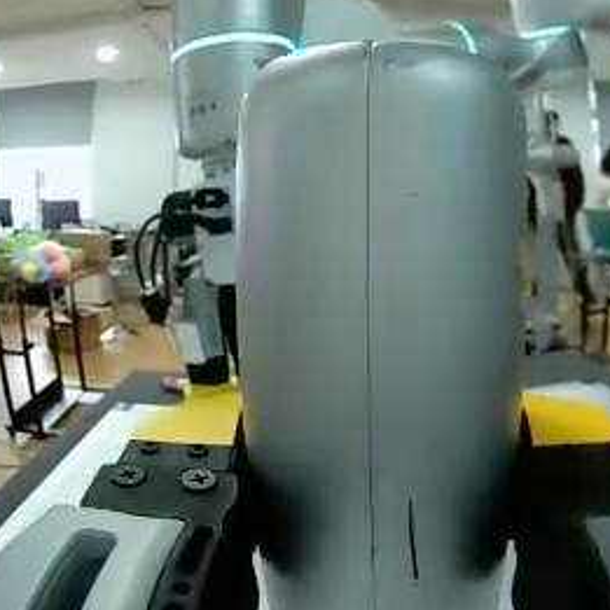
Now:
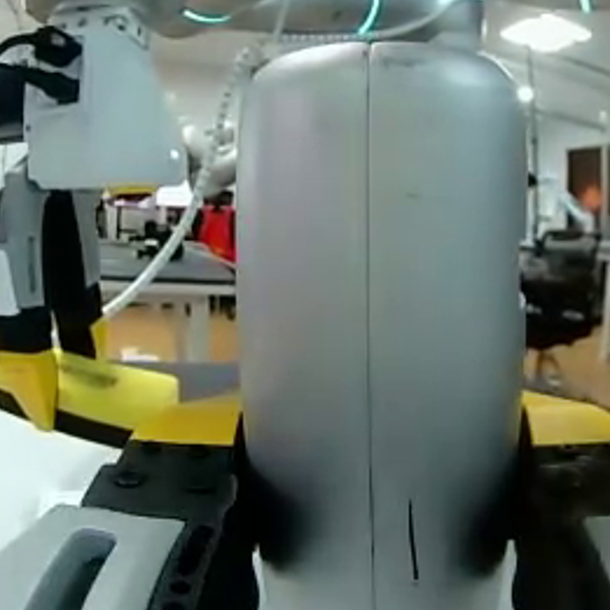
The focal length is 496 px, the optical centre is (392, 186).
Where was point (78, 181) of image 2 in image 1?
[243, 275]
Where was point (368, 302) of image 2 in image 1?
moved
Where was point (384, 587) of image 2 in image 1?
moved
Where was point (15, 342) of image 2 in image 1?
[203, 378]
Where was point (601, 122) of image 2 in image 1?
out of view
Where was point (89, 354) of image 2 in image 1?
hidden
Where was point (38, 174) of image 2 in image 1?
[215, 272]
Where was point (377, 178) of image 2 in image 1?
moved
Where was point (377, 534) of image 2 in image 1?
moved
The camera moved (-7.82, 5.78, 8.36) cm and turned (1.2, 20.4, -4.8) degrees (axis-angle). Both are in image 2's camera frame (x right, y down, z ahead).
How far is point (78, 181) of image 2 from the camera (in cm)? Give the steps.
In image 1: (243, 275)
Lens distortion: too large to triangulate
Depth by eye ≈ 19.1 cm
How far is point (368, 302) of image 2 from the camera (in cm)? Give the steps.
In image 1: it moved, so can't triangulate
Depth by eye ≈ 7.1 cm
